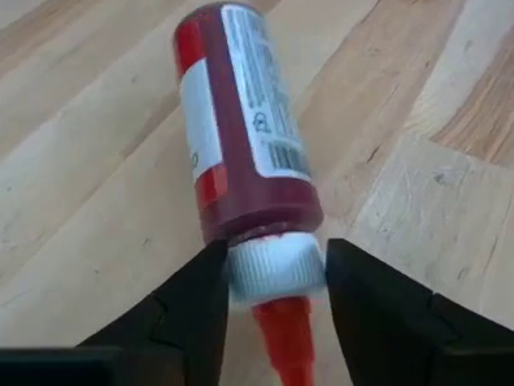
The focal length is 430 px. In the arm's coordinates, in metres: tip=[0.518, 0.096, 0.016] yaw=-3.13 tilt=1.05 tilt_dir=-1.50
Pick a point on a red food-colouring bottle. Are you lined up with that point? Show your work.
Red food-colouring bottle: at (235, 129)
Where the gripper would land if lowered vertically: (288, 267)
Offset right in the picture ≈ -0.011 m
Offset up in the picture ≈ 0.027 m
Picture right, in the arm's axes = (cos(yaw), sin(yaw)) = (cos(-3.13), sin(-3.13)) = (-1.000, -0.012)
Picture up, in the arm's axes = (-sin(yaw), cos(yaw)) = (0.012, -1.000)
Move = offset right × picture right + offset up × picture up = -0.011 × (-1.000, -0.012) + 0.027 × (0.012, -1.000) = (0.011, -0.027) m
Goal = tip + move = (0.518, 0.096) + (0.011, -0.027) = (0.529, 0.069) m
Length of the move = √(0.011² + (-0.027)²) = 0.029 m
Lined up (within 0.02 m)? 0.029 ≥ 0.02, so no
